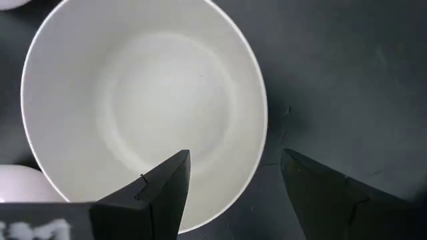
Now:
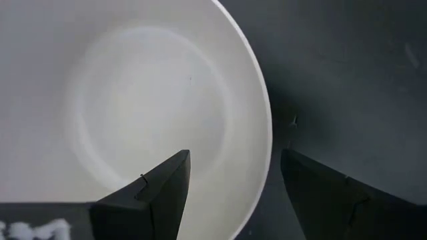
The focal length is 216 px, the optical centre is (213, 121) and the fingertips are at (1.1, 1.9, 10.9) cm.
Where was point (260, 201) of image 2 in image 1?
[252, 181]
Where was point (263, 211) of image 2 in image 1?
[259, 190]
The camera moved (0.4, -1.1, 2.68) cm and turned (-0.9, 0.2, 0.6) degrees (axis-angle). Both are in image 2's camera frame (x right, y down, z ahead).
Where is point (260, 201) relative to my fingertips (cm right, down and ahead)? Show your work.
Match in image 1: (252, 181)
Lens distortion: small
With the camera's turn undone = (252, 181) rotated by (0.9, -0.2, -0.6) degrees = (252, 177)
Shift in y = 177 - 201 = -24 px
Pixels from centre = 177 - 121 = 56 px
Depth = (focal length × move down - pixels from centre × move ahead) / shift = (216 × (-1.1) - 56 × 2.68) / (-24) = (-237.6 - 150.08) / (-24) = -387.68 / (-24) = 16.2 cm
Right of the camera = (x - centre x) × depth / focal length = (260 - 213) × 16.2 / 216 = 3.5 cm
Down from the camera = (y - centre y) × depth / focal length = (201 - 121) × 16.2 / 216 = 6.0 cm
Offset = (right, down, depth) - fingertips = (3.5, 6.0, 16.2) - (1.1, 1.9, 10.9) = (2.4, 4.1, 5.3) cm
If I closed now, would that point be between the fingertips? no
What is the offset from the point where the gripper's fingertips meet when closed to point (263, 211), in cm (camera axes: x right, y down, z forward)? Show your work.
Match in image 1: (259, 190)
Lens distortion: small
With the camera's turn undone = (259, 190) rotated by (0.9, -0.2, -0.6) degrees = (259, 186)
Shift in y = 186 - 211 = -25 px
Pixels from centre = 186 - 121 = 65 px
Depth = (focal length × move down - pixels from centre × move ahead) / shift = (216 × (-1.1) - 65 × 2.68) / (-25) = (-237.6 - 174.2) / (-25) = -411.8 / (-25) = 16.5 cm
Right of the camera = (x - centre x) × depth / focal length = (263 - 213) × 16.5 / 216 = 3.8 cm
Down from the camera = (y - centre y) × depth / focal length = (211 - 121) × 16.5 / 216 = 6.9 cm
Offset = (right, down, depth) - fingertips = (3.8, 6.9, 16.5) - (1.1, 1.9, 10.9) = (2.7, 5.0, 5.6) cm
If I closed now, would that point be between the fingertips? no
